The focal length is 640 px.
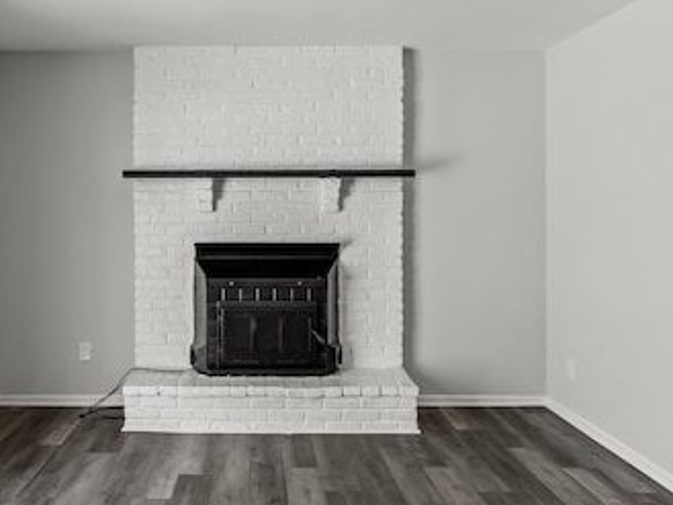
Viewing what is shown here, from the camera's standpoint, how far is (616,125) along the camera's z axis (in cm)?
379

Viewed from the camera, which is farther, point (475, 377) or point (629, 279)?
point (475, 377)

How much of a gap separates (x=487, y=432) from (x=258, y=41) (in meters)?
2.82

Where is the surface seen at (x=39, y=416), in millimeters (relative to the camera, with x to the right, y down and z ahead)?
(-1939, 1071, 4014)

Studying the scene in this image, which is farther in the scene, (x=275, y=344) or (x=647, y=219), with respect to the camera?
(x=275, y=344)

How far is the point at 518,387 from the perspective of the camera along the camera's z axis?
467 cm

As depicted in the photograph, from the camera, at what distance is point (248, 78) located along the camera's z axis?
13.9ft

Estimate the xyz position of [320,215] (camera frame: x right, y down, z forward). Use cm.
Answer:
(-13, -25, 438)

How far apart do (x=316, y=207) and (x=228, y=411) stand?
1455mm

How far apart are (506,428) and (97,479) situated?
2.46 m

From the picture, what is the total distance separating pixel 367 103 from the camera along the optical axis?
4.37 m

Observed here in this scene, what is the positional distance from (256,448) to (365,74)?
2.49m

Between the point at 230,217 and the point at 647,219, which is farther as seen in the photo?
the point at 230,217

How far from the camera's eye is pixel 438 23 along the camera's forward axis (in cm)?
386

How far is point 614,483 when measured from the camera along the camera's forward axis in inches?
134

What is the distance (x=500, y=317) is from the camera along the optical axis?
4.63 metres

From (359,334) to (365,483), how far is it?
130cm

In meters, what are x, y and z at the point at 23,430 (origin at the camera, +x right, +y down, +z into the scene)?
(-1.90, 1.08, 3.73)

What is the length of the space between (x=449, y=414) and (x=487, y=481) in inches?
43.4

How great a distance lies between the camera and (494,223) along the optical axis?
4.59 metres

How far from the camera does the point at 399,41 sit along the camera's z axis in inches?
167
